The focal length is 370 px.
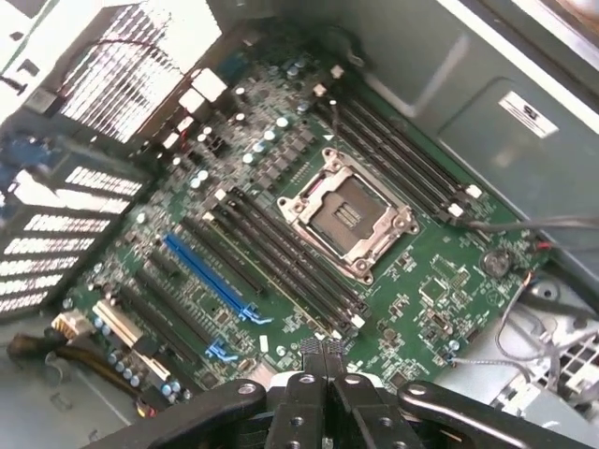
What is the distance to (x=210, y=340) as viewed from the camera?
1.002ft

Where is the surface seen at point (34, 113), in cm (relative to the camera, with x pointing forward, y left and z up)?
(18.4, 13.4, 5.8)

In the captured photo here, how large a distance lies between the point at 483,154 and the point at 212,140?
213mm

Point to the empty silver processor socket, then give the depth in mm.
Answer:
[346,220], 305 mm

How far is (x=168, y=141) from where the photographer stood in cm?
30.4

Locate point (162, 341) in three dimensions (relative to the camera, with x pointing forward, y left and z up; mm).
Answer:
(315, 117, -97)

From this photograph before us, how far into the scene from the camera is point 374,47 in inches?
10.26

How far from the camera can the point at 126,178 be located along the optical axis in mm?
280

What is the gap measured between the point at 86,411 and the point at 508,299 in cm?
33.7

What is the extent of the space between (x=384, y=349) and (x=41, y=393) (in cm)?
25.5

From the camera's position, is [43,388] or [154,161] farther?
[154,161]

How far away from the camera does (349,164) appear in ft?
1.001

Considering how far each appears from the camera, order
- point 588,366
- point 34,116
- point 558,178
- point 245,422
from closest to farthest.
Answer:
point 245,422
point 34,116
point 558,178
point 588,366

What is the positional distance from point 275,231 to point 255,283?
46mm

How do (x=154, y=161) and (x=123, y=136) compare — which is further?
(x=154, y=161)

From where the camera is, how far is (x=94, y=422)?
0.879 ft

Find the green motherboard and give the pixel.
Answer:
[282,234]

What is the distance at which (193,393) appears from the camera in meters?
0.303

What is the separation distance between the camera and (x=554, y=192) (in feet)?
0.763
